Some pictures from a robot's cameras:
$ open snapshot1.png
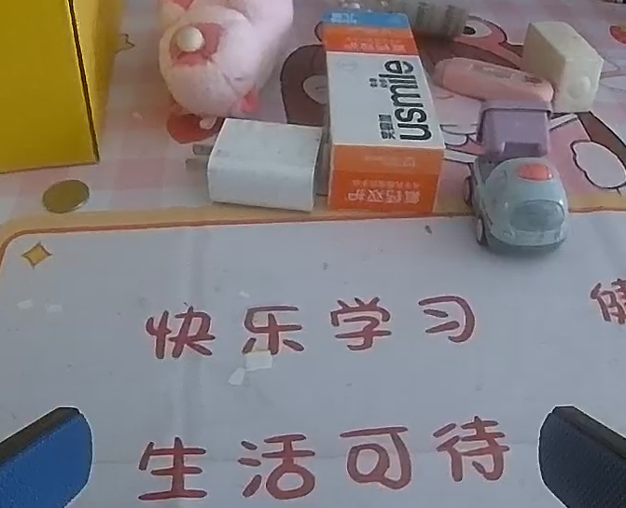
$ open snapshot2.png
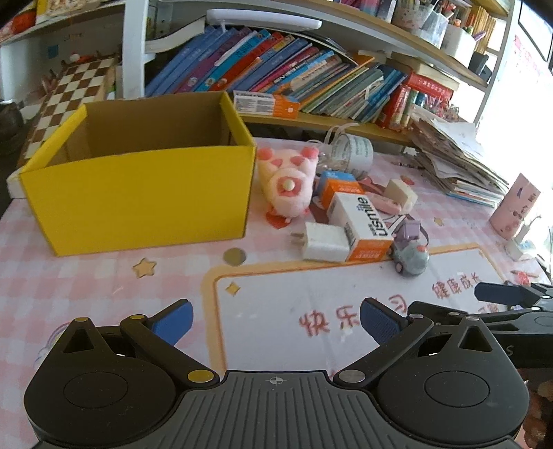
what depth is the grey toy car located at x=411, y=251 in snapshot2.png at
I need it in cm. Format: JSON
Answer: {"answer_cm": 29.8}
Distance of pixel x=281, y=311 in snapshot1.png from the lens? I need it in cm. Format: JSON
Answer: {"answer_cm": 29.7}
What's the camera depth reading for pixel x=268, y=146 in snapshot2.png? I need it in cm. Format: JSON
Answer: {"answer_cm": 49.7}
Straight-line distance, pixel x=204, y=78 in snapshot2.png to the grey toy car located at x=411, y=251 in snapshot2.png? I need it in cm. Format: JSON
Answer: {"answer_cm": 52.9}
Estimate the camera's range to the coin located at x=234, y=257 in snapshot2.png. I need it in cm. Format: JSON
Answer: {"answer_cm": 28.4}
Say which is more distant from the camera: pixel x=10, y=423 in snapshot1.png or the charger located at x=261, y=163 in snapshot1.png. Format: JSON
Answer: {"answer": "charger located at x=261, y=163 in snapshot1.png"}
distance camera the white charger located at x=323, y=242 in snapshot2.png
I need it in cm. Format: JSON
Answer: {"answer_cm": 28.9}
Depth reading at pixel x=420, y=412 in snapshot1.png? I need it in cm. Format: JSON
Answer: {"answer_cm": 26.3}
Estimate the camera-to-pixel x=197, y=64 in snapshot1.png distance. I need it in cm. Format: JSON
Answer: {"answer_cm": 35.3}
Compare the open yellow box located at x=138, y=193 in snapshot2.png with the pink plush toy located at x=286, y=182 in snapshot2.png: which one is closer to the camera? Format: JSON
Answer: {"answer": "open yellow box"}
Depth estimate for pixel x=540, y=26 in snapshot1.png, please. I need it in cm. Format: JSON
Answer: {"answer_cm": 42.0}
